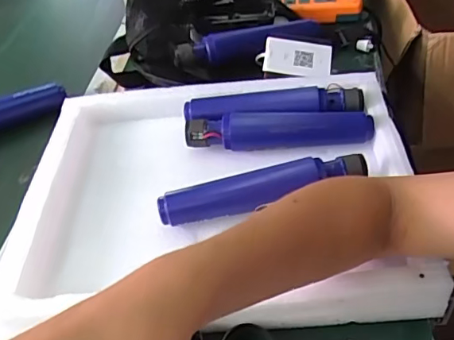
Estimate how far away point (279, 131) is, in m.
0.489
